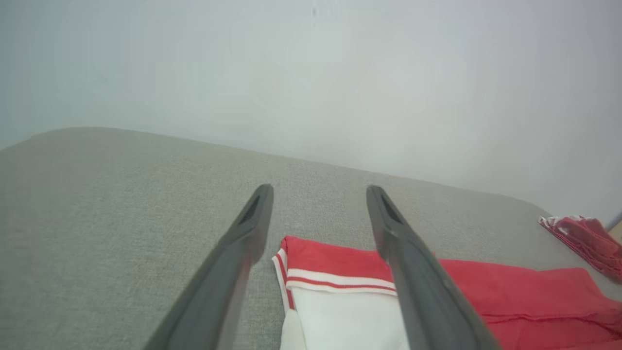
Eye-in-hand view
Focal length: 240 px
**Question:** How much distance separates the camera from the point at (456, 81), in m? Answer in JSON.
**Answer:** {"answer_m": 0.558}

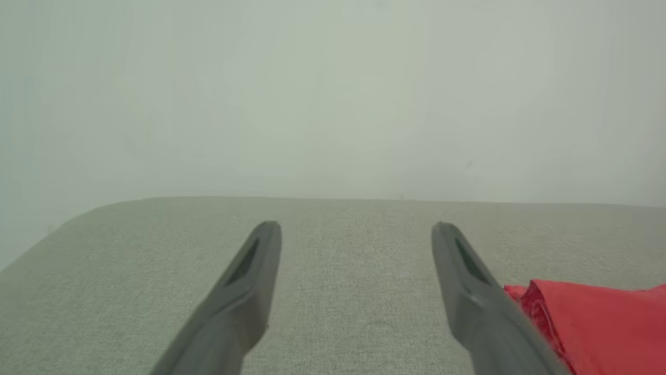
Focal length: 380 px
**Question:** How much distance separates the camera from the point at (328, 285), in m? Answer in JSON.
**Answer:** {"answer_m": 0.316}

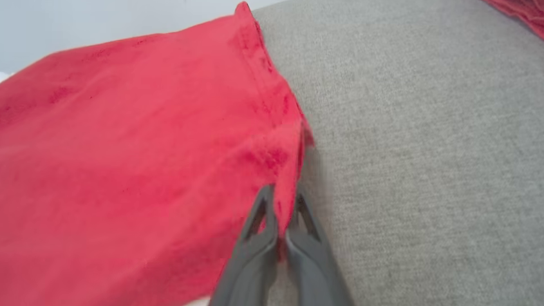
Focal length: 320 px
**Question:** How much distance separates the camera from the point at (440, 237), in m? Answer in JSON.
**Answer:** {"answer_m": 0.118}

